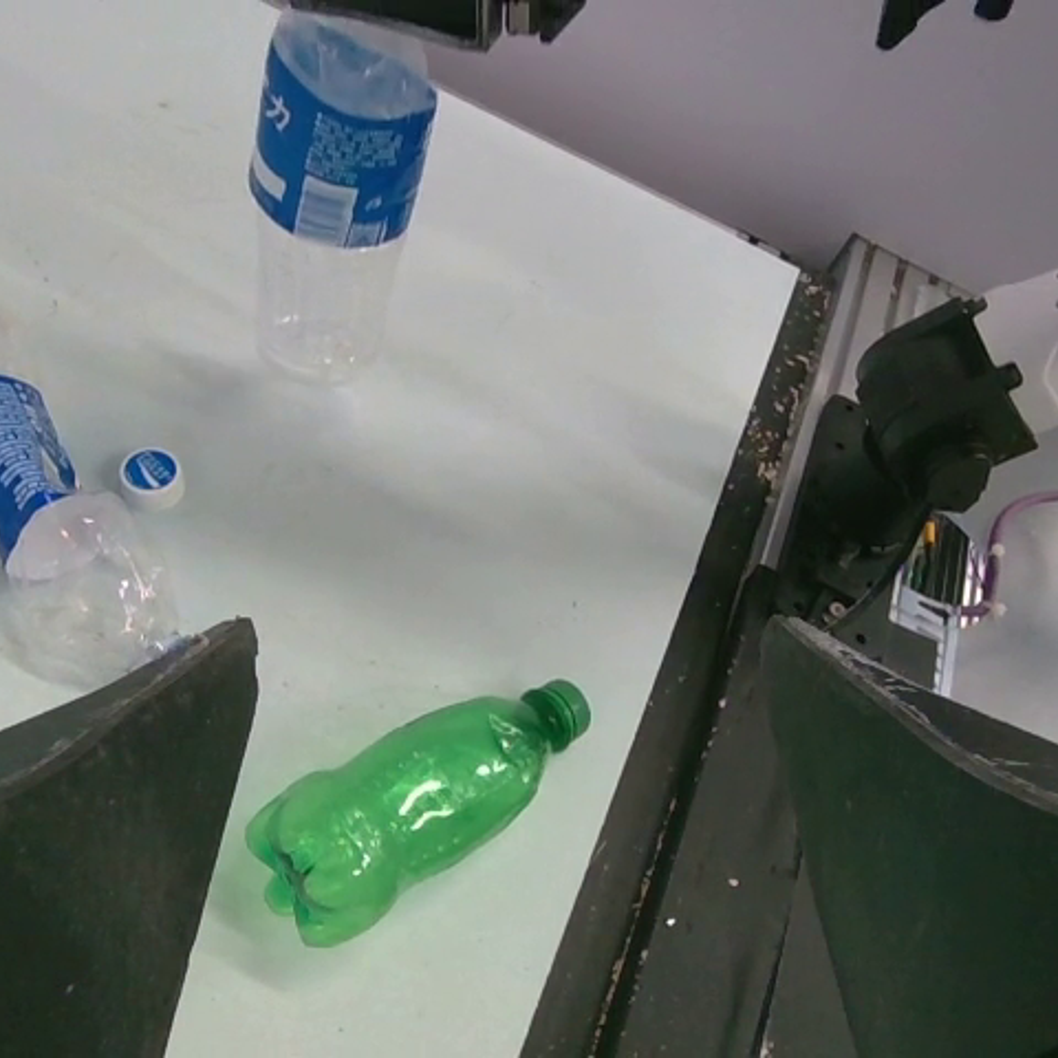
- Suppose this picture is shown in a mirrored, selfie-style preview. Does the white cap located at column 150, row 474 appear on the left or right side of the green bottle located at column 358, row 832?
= right
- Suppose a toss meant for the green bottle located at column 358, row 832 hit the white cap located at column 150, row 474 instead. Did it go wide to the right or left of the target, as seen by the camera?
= left
